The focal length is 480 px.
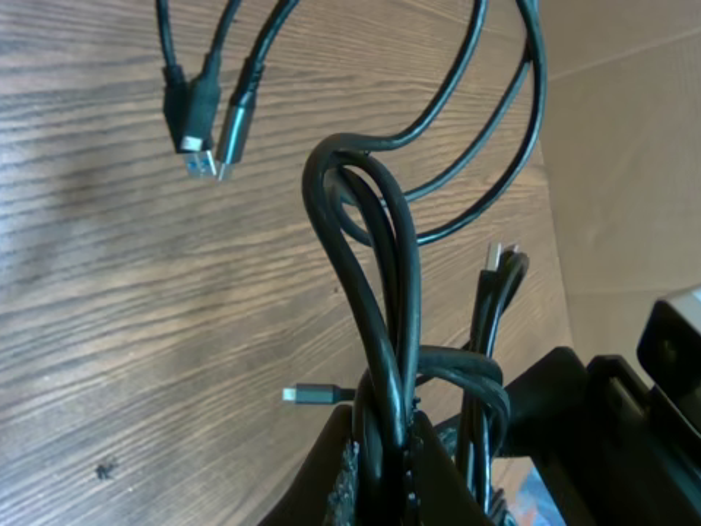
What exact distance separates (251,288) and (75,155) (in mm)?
131

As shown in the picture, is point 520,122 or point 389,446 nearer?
point 389,446

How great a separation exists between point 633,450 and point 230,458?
237mm

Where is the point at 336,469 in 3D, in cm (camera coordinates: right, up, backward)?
(-0.2, -2.9, -6.8)

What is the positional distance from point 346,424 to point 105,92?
26.3 centimetres

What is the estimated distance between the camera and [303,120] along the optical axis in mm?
385

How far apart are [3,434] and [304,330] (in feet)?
0.620

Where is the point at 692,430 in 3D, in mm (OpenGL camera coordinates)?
(125, -61, -162)

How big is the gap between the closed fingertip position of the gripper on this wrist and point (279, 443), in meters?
0.272

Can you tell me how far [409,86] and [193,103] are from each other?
1.157ft

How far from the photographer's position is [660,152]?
27.66 inches

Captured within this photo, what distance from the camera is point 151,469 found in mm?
276

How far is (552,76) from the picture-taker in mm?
779

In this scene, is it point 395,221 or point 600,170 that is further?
point 600,170

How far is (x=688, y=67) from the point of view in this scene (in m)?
0.660

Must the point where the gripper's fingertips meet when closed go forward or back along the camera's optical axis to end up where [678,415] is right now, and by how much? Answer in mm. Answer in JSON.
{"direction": "forward", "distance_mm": 73}

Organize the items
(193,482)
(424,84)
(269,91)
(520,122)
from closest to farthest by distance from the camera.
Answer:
(193,482) < (269,91) < (424,84) < (520,122)

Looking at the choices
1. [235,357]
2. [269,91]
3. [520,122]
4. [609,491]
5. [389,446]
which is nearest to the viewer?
[389,446]

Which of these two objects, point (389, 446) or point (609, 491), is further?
point (609, 491)

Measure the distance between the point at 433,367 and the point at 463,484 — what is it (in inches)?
1.83

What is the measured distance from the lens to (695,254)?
69.9 cm

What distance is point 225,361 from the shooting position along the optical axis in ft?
1.039

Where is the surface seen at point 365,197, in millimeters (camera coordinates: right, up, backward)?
(3, 14, -102)

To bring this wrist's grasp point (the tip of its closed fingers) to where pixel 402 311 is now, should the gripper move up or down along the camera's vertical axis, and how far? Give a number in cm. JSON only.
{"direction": "up", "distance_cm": 2.5}

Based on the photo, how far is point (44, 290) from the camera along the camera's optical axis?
24.5 cm

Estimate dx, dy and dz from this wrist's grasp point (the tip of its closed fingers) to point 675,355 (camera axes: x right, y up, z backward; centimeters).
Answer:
(11.0, 0.0, -6.6)

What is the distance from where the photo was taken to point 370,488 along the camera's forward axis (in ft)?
0.249
